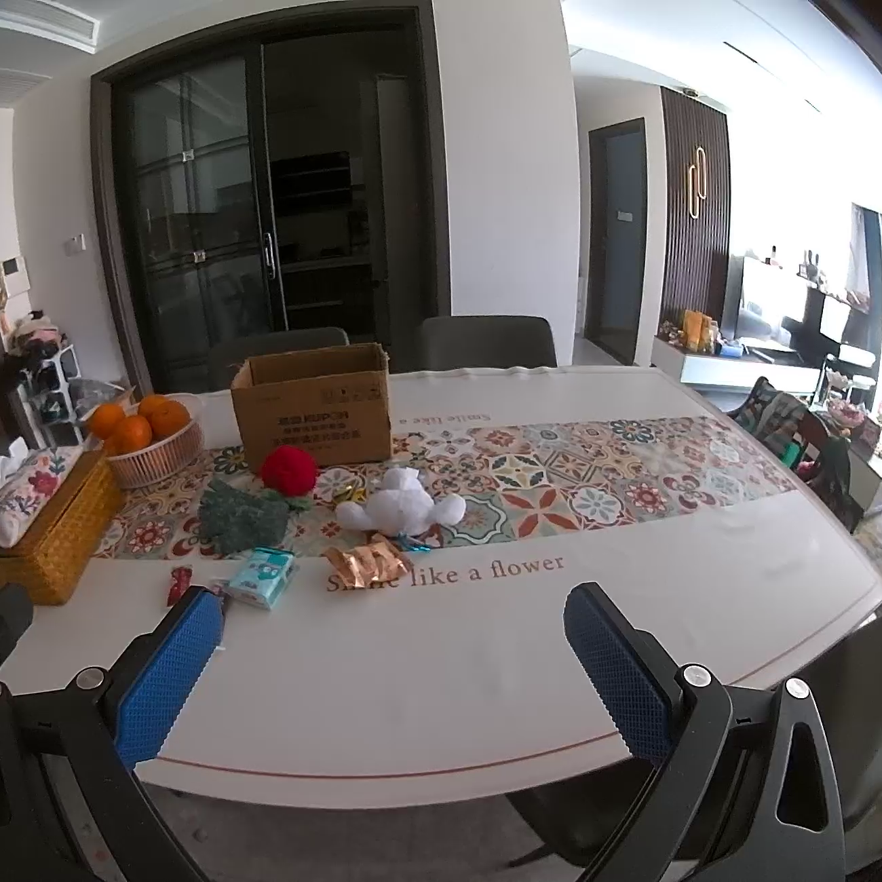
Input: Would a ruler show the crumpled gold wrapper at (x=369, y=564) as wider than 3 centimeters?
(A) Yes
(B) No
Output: A
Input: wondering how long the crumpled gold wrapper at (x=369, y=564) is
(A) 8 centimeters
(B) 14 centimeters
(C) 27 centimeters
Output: A
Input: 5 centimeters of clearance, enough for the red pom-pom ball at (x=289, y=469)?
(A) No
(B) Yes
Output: A
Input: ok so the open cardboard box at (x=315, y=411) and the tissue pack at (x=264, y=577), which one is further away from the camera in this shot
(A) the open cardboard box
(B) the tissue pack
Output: A
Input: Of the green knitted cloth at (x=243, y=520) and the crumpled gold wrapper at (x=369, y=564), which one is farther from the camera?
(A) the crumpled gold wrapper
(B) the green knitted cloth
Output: B
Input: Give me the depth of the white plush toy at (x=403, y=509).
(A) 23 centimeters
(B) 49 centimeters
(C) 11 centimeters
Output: B
